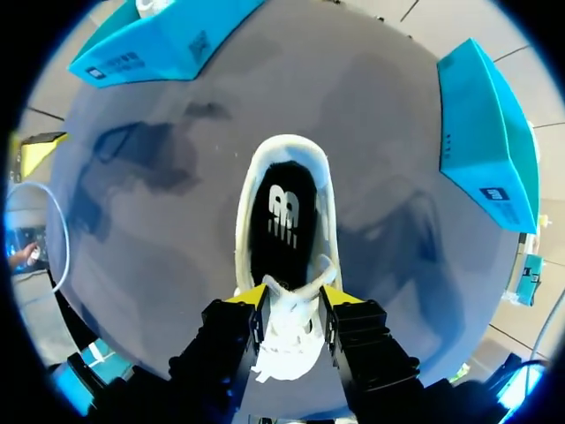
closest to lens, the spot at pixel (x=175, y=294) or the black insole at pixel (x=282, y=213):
black insole at pixel (x=282, y=213)
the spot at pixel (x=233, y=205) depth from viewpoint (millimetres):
212
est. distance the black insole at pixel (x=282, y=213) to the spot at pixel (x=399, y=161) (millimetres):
183
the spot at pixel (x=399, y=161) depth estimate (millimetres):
225
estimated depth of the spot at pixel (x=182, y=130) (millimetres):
196
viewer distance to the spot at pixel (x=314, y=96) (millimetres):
208
